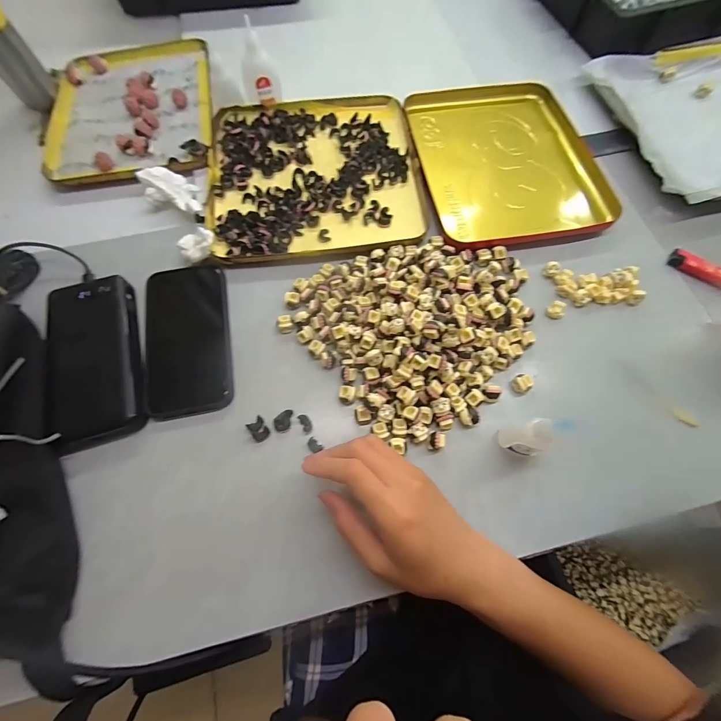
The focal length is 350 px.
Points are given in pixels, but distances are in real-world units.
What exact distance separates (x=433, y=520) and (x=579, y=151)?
0.461 metres

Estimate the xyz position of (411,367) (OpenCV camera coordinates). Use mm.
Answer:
(44, 6, 300)

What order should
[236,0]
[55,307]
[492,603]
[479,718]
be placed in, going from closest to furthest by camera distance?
[492,603]
[479,718]
[55,307]
[236,0]

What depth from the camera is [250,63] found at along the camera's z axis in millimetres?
416

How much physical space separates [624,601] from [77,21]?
1.612 metres

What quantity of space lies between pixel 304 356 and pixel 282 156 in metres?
0.264

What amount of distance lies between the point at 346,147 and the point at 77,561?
0.498 meters

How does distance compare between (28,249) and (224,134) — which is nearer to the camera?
(28,249)

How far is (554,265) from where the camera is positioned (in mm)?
363

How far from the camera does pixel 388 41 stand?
54.2cm

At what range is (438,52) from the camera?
533 mm

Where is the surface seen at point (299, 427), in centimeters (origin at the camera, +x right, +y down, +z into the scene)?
(-5.5, 6.0, 30.9)

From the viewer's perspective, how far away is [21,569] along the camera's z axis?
0.235 meters

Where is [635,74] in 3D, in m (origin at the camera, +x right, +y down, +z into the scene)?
(0.378, -0.393, 0.476)

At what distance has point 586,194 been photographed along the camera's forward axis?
1.305 feet

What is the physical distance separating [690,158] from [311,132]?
0.457 meters

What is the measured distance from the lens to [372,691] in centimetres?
33.4

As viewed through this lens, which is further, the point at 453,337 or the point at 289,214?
the point at 289,214

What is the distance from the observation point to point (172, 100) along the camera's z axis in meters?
0.461

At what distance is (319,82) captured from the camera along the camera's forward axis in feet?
1.655

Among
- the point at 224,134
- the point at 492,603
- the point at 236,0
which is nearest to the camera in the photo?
the point at 492,603

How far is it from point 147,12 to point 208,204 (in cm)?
42.7

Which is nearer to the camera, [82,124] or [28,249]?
[28,249]
